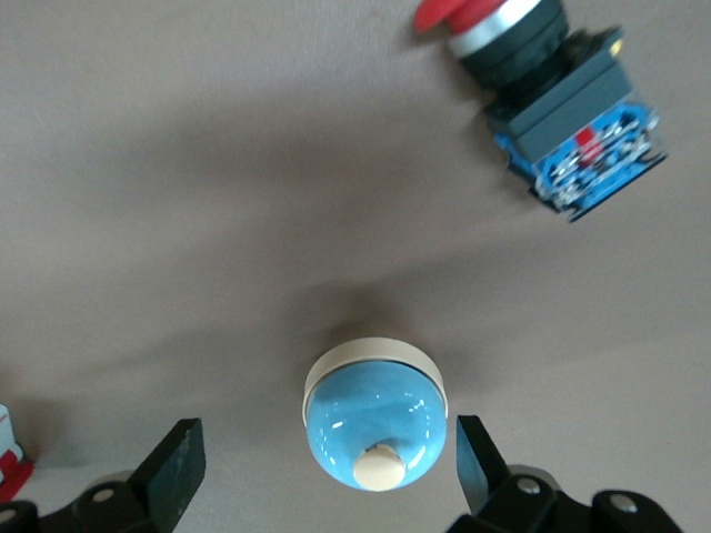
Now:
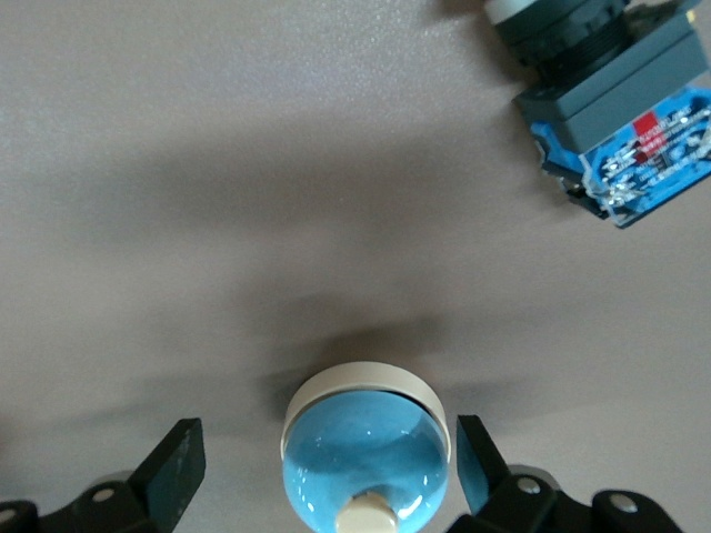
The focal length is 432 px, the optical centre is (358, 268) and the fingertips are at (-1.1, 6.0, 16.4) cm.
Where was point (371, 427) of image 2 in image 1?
[379, 392]
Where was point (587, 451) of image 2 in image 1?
[562, 405]
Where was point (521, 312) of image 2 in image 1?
[498, 291]
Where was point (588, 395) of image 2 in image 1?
[559, 358]
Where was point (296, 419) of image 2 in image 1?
[315, 387]
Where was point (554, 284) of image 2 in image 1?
[525, 266]
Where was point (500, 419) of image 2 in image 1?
[486, 381]
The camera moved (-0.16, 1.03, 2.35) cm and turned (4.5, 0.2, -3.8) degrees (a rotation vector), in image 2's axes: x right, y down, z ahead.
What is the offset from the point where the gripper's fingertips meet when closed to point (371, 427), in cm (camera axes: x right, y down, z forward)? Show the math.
Match in image 1: (379, 392)
Lens distortion: small
Corrected for the turn = (379, 392) rotated by (-4.5, -0.2, 3.8) degrees = (368, 431)
Shift in y = 431 - 427 = 4 px, too small to triangulate
Depth: about 13.7 cm
Right of the camera = (x - centre x) * depth / focal length = (371 - 358) * 13.7 / 432 = 0.4 cm
Down from the camera = (y - centre y) * depth / focal length = (427 - 268) * 13.7 / 432 = 5.0 cm
Offset = (right, down, depth) - fingertips = (0.4, 5.0, 13.7) - (-1.1, 6.0, 16.4) = (1.5, -1.0, -2.7) cm
Between the fingers? maybe
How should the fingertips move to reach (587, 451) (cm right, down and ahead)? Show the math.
Match in image 1: (562, 405)
Lens distortion: small
Corrected for the turn = (562, 405) rotated by (-4.5, -0.2, 3.8) degrees = (555, 457)
Shift in x = 555 - 587 = -32 px
Pixels from centre = 555 - 358 = 197 px
Depth = (focal length * move right - pixels from centre * move ahead) / shift = (432 * (-0.16) - 197 * 2.35) / (-32) = (-69.12 - 462.95) / (-32) = -532.07 / (-32) = 16.6 cm
Right of the camera = (x - centre x) * depth / focal length = (587 - 358) * 16.6 / 432 = 8.8 cm
Down from the camera = (y - centre y) * depth / focal length = (451 - 268) * 16.6 / 432 = 7.0 cm
Offset = (right, down, depth) - fingertips = (8.8, 7.0, 16.6) - (-1.1, 6.0, 16.4) = (9.9, 1.0, 0.2) cm
Between the fingers? no
